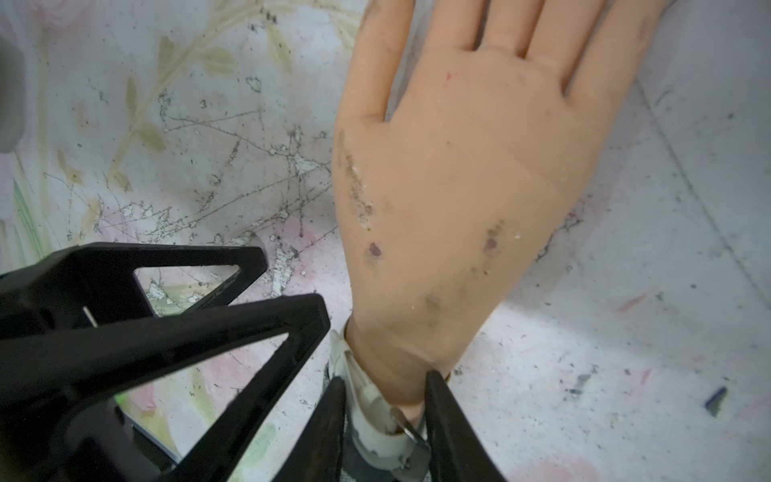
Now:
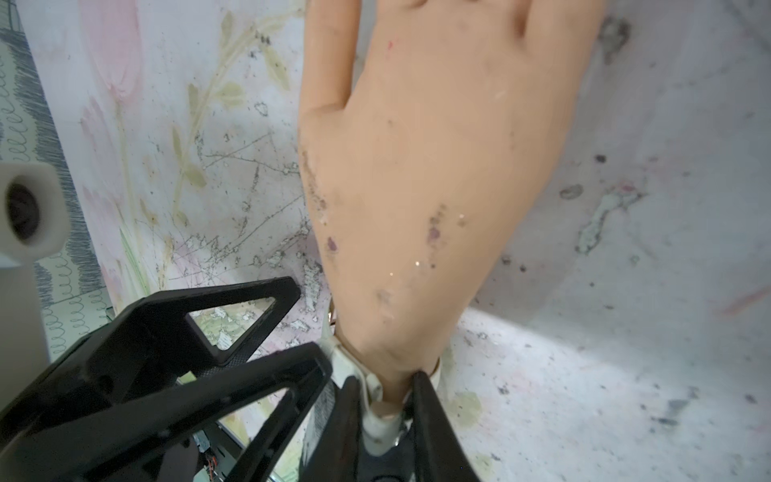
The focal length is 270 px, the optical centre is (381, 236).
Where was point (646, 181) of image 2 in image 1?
[583, 211]
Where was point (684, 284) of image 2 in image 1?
[597, 289]
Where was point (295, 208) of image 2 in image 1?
[276, 190]
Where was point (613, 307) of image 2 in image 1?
[550, 303]
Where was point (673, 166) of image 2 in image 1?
[601, 203]
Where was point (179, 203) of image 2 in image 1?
[120, 164]
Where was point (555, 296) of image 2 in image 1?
[509, 293]
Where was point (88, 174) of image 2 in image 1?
out of view
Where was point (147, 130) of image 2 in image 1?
[87, 72]
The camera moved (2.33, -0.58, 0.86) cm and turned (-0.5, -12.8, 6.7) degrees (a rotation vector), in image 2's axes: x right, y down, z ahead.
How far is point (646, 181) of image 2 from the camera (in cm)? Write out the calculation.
Same point in image 1: (583, 211)
Lens distortion: small
Corrected for the turn = (583, 211) rotated by (0.5, 12.8, -6.7) degrees = (692, 170)
Parallax in x = 692 - 646 = 46 px
Pixels from centre = 692 - 381 = 311 px
Depth = (focal length × move right - pixels from centre × move ahead) / parallax = (270 × 2.33 - 311 × 0.86) / 46 = (629.1 - 267.46) / 46 = 361.64 / 46 = 7.9 cm
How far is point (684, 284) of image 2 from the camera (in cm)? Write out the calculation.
Same point in image 1: (597, 289)
Lens distortion: small
Corrected for the turn = (597, 289) rotated by (0.5, 12.8, -6.7) degrees = (726, 264)
Parallax in x = 726 - 684 = 42 px
Pixels from centre = 726 - 381 = 345 px
Depth = (focal length × move right - pixels from centre × move ahead) / parallax = (270 × 2.33 - 345 × 0.86) / 42 = (629.1 - 296.7) / 42 = 332.4 / 42 = 7.9 cm
